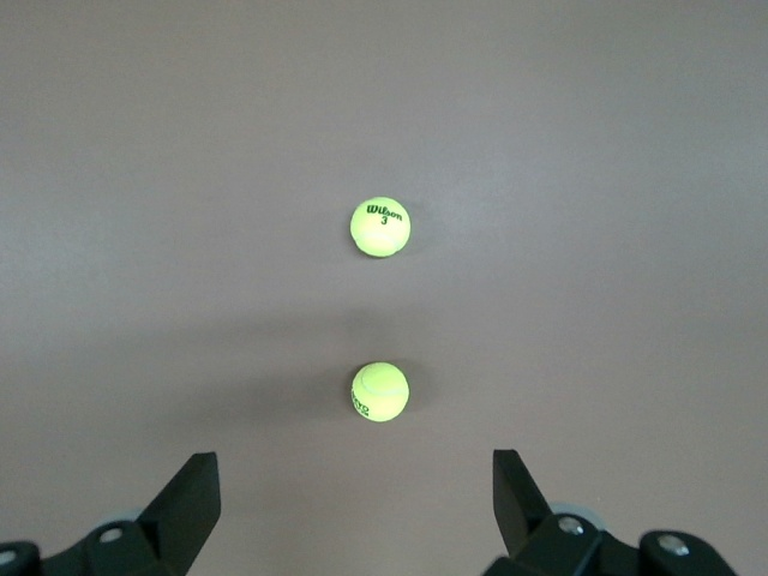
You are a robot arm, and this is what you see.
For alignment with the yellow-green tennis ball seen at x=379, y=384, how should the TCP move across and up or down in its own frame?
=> Right 0.6 cm / down 8.7 cm.
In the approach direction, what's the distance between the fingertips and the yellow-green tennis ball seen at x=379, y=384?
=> About 34.7 cm.
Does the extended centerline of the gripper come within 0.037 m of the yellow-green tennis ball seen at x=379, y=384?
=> No.
